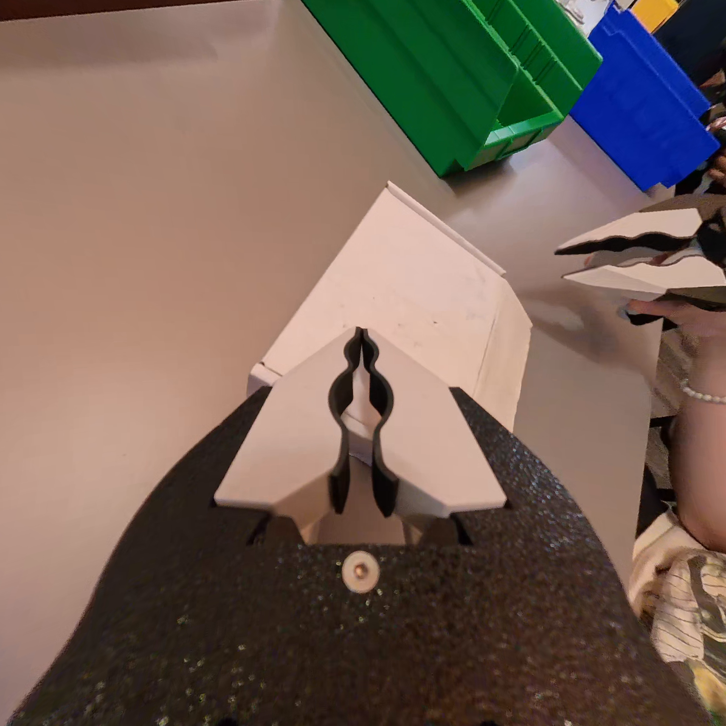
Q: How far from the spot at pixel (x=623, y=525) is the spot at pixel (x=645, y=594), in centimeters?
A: 9.7 centimeters
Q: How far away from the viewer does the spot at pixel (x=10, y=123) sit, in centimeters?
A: 16.9 centimeters
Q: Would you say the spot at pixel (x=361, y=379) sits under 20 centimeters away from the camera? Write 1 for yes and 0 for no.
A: 1
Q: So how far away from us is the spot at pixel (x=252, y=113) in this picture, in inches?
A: 9.6 inches
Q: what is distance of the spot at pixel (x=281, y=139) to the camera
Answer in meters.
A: 0.247 meters
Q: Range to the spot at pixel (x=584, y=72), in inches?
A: 13.3 inches
